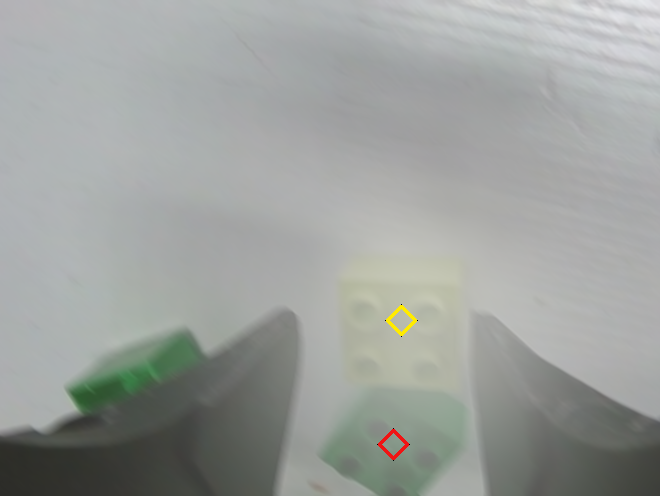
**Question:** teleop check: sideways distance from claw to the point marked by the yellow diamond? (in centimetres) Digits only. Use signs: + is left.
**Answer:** -0.5

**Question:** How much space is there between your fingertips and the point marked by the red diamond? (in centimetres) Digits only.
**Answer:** 3.5

